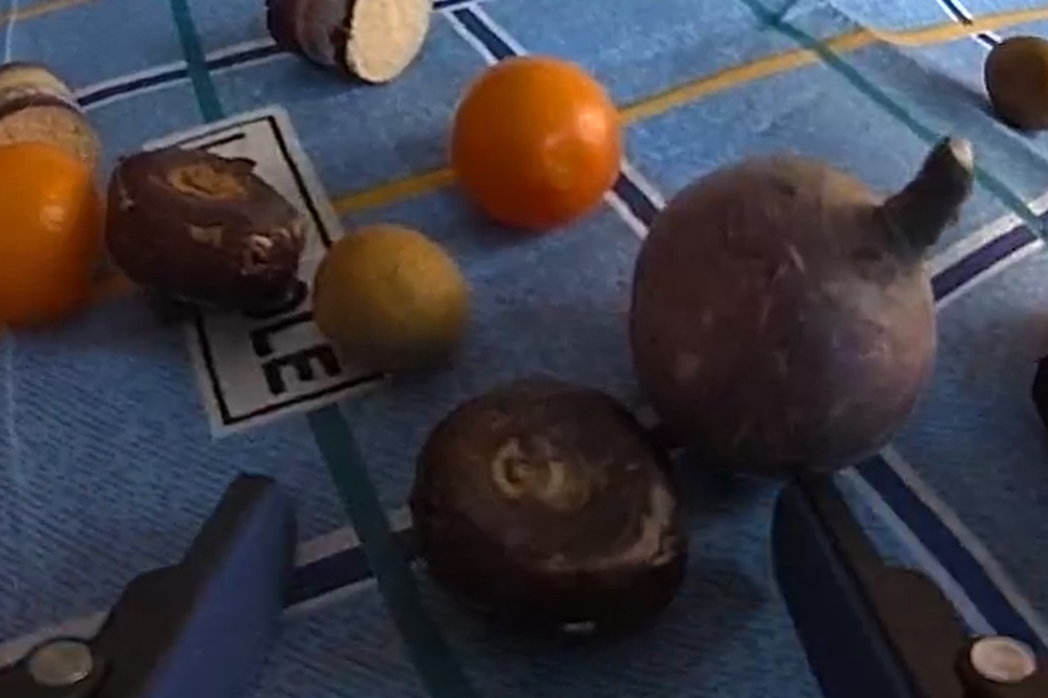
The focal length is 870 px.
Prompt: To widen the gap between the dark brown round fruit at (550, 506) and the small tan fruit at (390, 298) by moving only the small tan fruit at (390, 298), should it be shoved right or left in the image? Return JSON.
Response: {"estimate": "left"}

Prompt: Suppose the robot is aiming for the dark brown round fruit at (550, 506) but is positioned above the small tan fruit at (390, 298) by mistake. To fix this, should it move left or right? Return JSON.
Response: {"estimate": "right"}

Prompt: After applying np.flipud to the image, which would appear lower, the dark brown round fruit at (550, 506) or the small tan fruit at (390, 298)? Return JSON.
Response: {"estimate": "the small tan fruit"}

